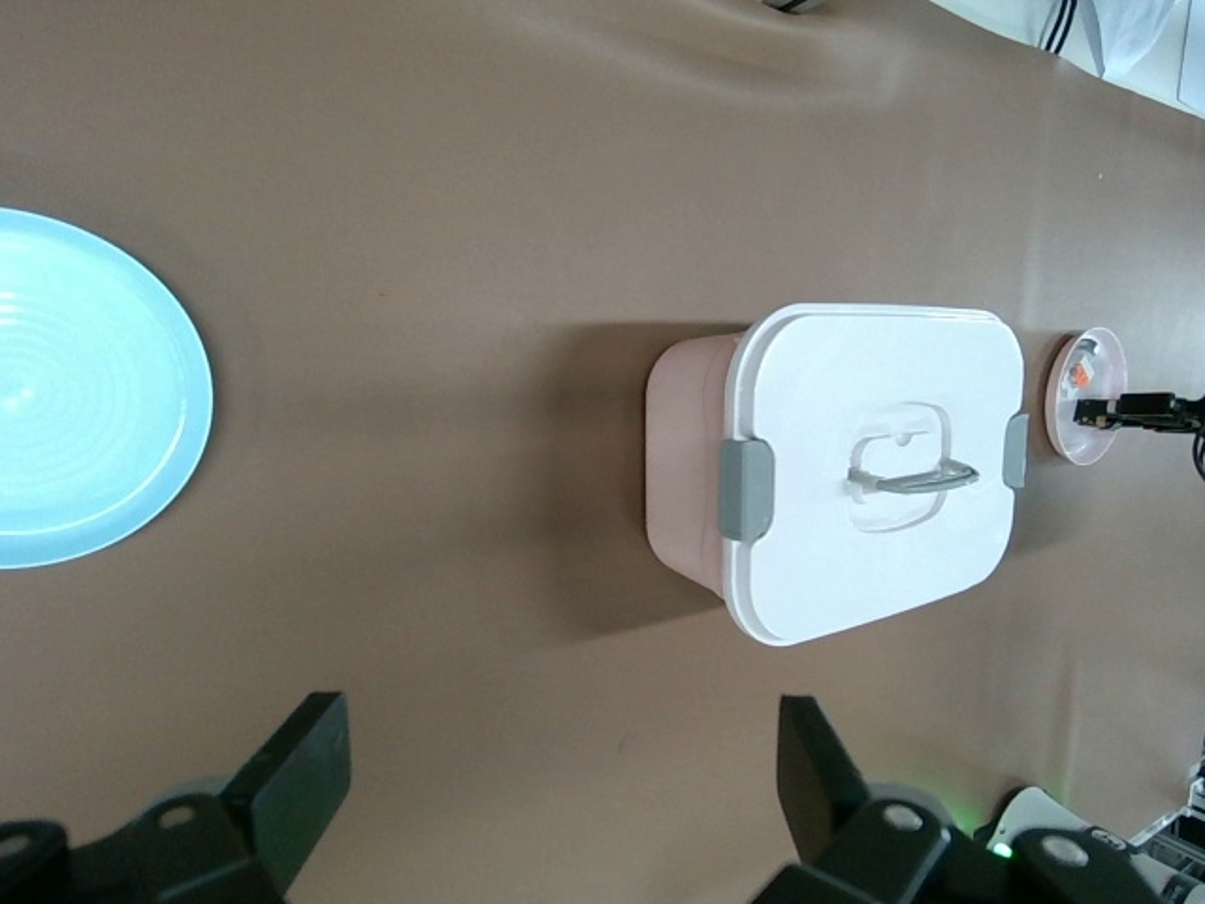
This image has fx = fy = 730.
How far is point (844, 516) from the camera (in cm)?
52.4
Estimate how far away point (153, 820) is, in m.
0.10
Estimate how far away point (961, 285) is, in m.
0.81
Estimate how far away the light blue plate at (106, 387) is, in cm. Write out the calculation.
Physical span ≈ 16.6 cm
Opposite edges: (106, 242), (106, 545)
Apparent span = 545 - 242 = 303 px
Distance from the camera = focal length × physical span / apparent span = 730 × 16.6 / 303 = 40.0 cm
